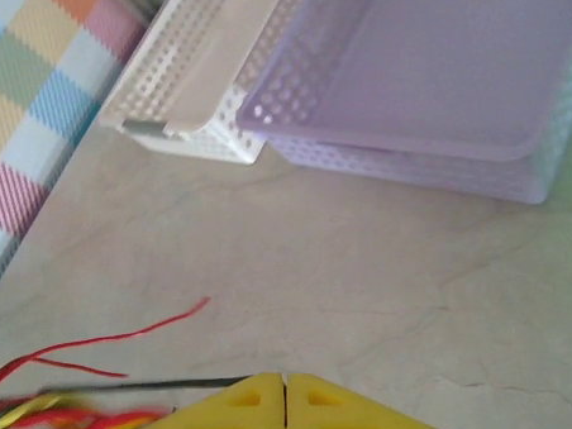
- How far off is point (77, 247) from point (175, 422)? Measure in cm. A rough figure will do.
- My estimate is 61cm.
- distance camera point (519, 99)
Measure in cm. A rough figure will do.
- It's 39cm away.
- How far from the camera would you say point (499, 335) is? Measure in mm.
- Roughly 319mm from the viewpoint.
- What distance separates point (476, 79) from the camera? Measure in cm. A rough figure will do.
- Roughly 42cm.
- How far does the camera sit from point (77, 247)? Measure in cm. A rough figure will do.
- The camera is 63cm from point (77, 247).
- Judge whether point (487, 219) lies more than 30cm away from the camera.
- Yes
